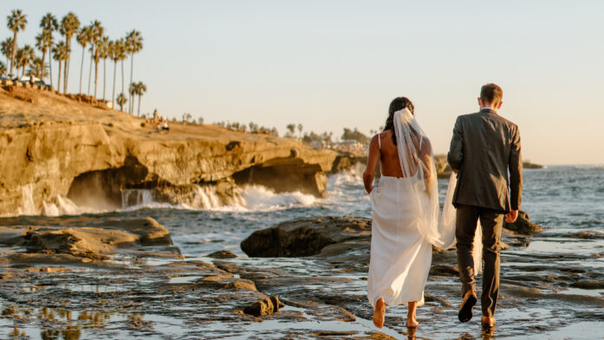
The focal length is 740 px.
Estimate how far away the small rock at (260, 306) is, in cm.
728.3
